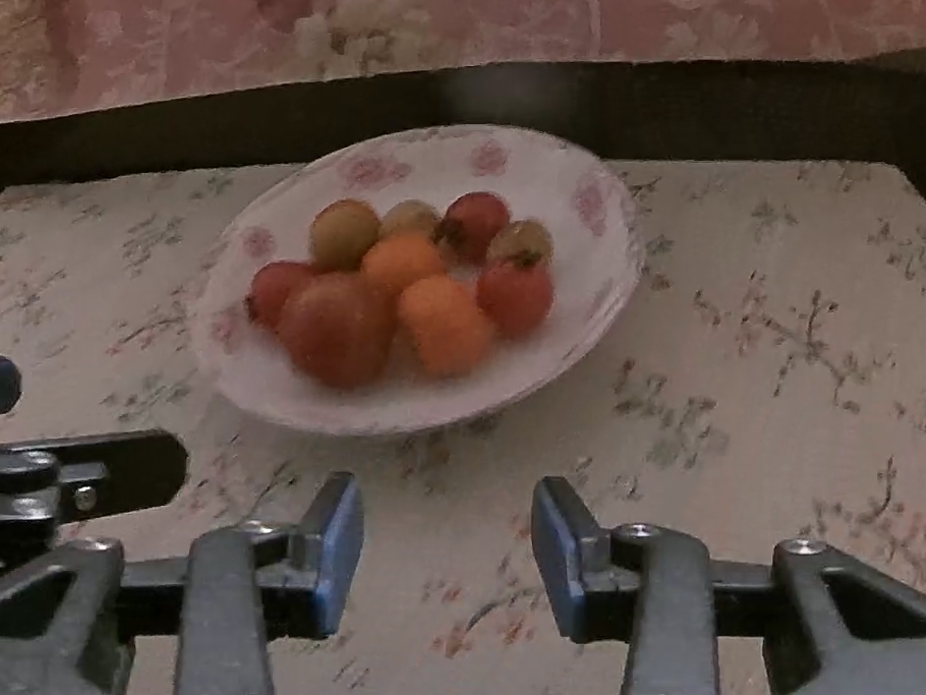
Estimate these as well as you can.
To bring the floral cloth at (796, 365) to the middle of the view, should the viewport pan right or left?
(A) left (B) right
B
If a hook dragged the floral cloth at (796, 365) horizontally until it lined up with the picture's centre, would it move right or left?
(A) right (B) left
B
